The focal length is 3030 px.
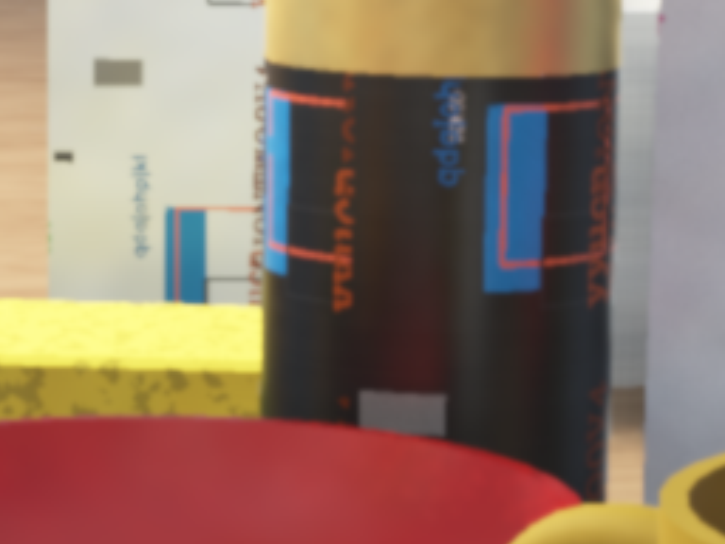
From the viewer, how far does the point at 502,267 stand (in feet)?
1.820

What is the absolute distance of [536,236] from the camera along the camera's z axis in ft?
1.827

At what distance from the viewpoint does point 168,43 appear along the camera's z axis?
0.739m

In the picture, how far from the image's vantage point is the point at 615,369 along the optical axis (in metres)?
0.785
